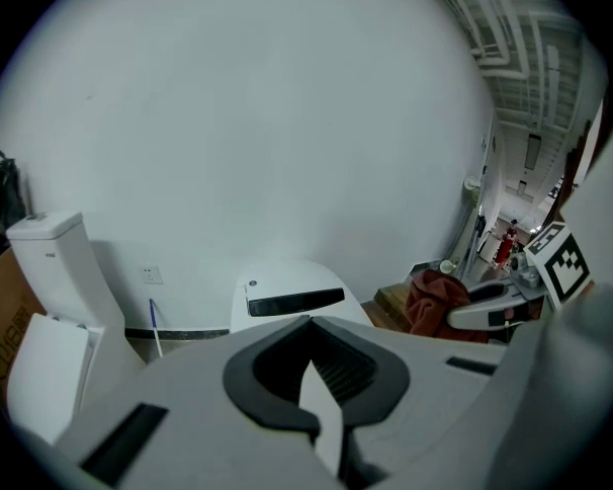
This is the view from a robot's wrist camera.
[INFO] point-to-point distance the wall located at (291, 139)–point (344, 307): 536 millimeters
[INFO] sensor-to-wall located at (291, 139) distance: 401 millimeters
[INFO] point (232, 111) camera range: 306 millimeters
